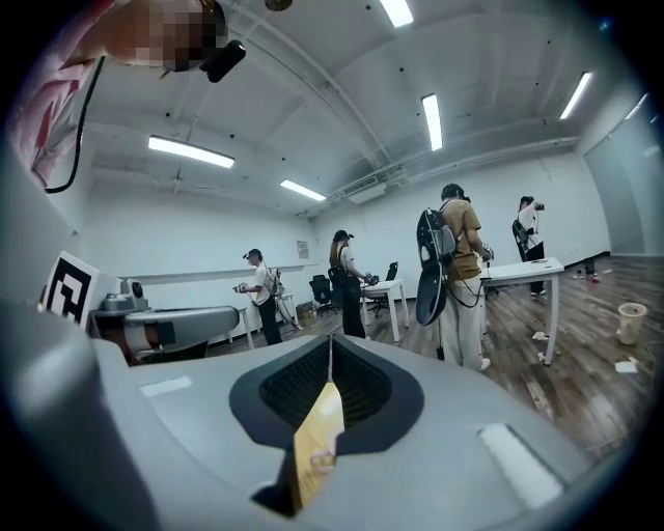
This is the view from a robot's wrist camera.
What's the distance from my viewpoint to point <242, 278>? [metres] Approx. 3.05m
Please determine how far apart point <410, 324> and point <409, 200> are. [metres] Approx. 2.69m
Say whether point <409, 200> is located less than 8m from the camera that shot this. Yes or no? Yes
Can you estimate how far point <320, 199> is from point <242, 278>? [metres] Approx. 2.43m
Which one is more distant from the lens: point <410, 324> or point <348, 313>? Point <410, 324>
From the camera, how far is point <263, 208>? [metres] Approx. 3.68m
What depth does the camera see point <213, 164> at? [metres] Approx. 2.13m
